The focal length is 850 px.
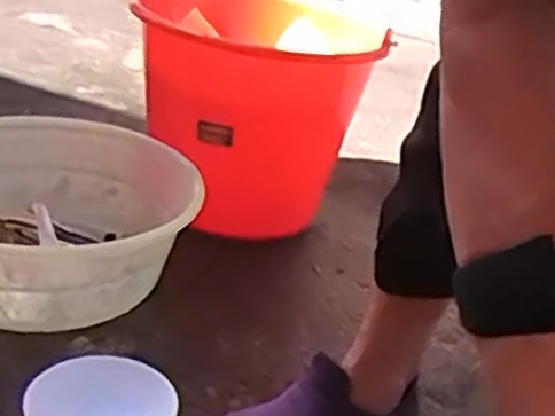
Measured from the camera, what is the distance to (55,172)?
3.423ft

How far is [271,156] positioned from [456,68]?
2.417 feet

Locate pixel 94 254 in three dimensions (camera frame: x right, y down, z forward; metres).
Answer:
(-0.166, 0.042, 0.782)

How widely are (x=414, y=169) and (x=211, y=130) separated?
47.5 centimetres

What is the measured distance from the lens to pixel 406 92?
5.754ft

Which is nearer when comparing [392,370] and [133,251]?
[392,370]

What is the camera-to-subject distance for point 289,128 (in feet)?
3.38

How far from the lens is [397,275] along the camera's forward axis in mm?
602

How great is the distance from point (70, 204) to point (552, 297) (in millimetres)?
859

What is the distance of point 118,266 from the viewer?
813 millimetres

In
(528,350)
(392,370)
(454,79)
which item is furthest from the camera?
(392,370)

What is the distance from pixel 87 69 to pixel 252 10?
1.906ft

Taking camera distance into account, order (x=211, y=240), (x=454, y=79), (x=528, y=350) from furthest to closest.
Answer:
(x=211, y=240) → (x=454, y=79) → (x=528, y=350)

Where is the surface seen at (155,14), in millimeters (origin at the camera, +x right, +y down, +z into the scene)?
(-156, -249, 1080)

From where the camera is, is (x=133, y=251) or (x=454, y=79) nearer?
(x=454, y=79)

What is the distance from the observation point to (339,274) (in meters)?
1.01

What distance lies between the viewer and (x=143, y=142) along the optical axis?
1092 millimetres

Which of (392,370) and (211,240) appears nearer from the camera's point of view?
(392,370)

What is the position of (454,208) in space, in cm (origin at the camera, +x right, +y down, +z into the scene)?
(6.3, 0.0, 29.7)

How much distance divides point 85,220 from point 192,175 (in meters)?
0.15

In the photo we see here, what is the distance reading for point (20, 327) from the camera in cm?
83.2

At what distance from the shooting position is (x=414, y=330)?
0.64 metres

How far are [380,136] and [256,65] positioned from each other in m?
0.75
